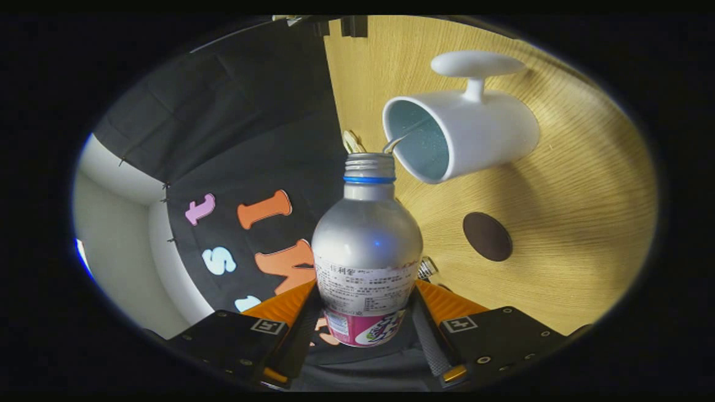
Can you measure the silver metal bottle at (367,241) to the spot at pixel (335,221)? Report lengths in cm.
1.9

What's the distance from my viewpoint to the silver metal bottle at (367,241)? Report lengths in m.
0.088

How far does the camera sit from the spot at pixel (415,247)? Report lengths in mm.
97

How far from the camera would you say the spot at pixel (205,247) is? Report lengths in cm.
63.1

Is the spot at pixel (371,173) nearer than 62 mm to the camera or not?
no

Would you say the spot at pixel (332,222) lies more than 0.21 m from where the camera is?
no

